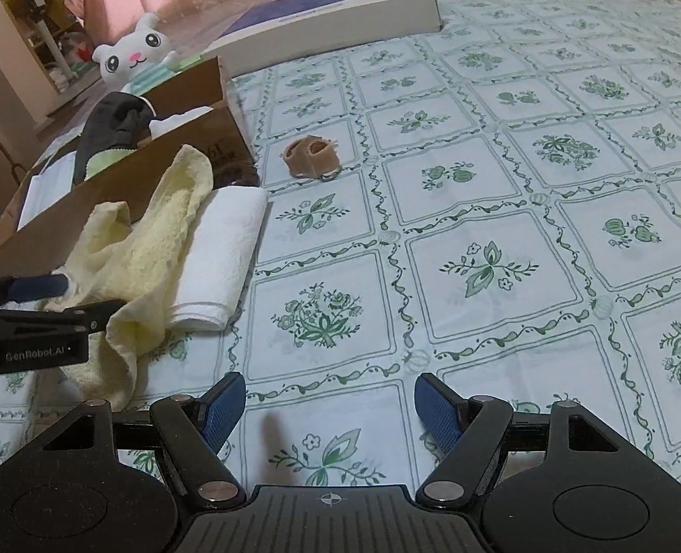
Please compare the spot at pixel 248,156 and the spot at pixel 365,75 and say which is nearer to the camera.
The spot at pixel 248,156
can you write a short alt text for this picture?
a gripper holds a pale yellow cloth beside an open cardboard box on a green-and-white floral cover.
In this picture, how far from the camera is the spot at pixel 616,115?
249 mm
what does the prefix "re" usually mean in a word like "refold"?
it usually means to do something again.
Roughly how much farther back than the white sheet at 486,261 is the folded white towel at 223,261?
33 mm
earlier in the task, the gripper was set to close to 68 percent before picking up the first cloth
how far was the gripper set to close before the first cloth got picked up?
68 percent
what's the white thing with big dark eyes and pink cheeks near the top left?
a cartoonish animal toy
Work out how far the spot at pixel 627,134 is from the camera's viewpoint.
233 mm
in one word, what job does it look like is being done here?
tidying
